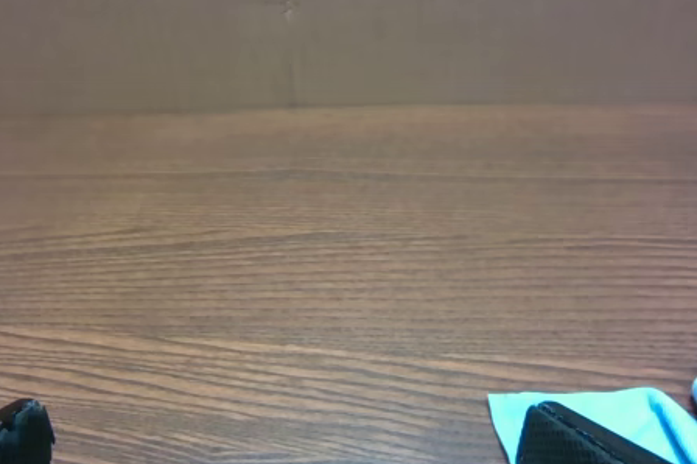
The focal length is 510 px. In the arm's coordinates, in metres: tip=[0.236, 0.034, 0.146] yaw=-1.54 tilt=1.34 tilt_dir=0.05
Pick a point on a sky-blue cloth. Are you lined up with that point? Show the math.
Sky-blue cloth: pixel (633, 422)
Spot straight below the gripper: below the image
Error right in the image: about 0.162 m
Error up in the image: about 0.091 m
Image right, in the arm's axes = (cos(yaw), sin(yaw)) = (cos(-1.54), sin(-1.54)) = (0.031, -1.000)
Image up, in the arm's axes = (-sin(yaw), cos(yaw)) = (1.000, 0.031)
Move = error right * image right + error up * image up = 0.162 * (0.031, -1.000) + 0.091 * (1.000, 0.031) = (0.096, -0.159) m
New position = tip + move = (0.236, 0.034) + (0.096, -0.159) = (0.332, -0.125) m
Length of the move = sqrt(0.096^2 + (-0.159)^2) = 0.186 m
Lined up (within 0.02 m)? 0.186 >= 0.02, so no
